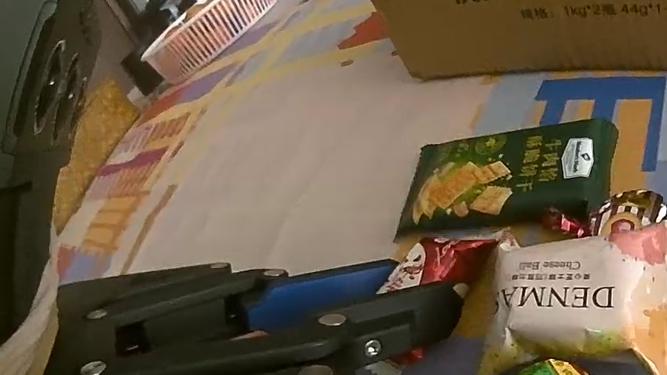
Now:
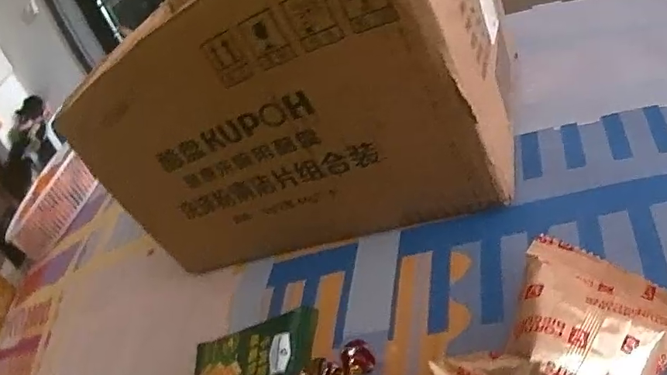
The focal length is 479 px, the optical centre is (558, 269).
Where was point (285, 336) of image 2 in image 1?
[586, 142]
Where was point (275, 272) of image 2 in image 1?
[547, 87]
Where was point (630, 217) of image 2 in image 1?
out of view
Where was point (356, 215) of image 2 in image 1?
out of view
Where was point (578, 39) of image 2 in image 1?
out of view
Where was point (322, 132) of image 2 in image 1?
out of view
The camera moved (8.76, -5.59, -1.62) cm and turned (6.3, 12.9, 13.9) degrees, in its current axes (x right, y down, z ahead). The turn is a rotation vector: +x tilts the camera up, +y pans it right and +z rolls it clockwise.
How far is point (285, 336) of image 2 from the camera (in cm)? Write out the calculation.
Same point in image 1: (586, 142)
Lens distortion: too large to triangulate
Depth by eye ~ 19.3 cm
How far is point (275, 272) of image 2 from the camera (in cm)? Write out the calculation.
Same point in image 1: (547, 87)
Lens distortion: too large to triangulate
Depth by eye ~ 23.8 cm
